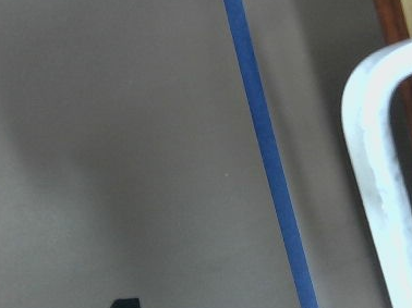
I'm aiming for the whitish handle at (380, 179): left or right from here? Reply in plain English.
To reach the whitish handle at (380, 179), the hand has to go right.
